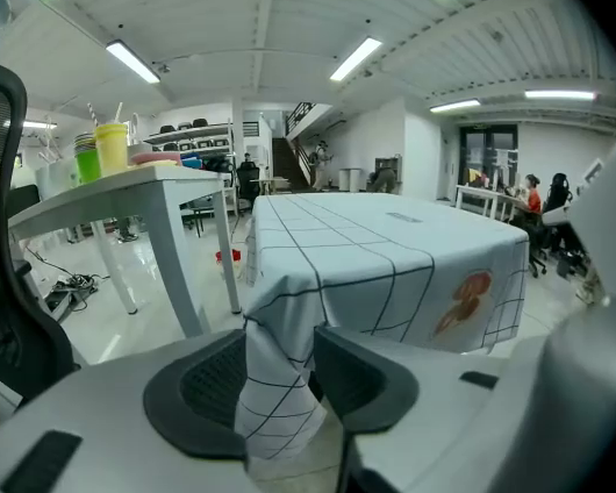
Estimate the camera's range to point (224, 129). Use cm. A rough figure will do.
about 301 centimetres
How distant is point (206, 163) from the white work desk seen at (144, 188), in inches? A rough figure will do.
about 19 inches
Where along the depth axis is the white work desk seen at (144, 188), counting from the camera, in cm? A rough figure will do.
about 21 centimetres
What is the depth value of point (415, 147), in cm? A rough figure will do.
about 388 centimetres
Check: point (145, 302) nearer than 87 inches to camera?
yes
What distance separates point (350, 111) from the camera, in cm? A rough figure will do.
about 475 centimetres
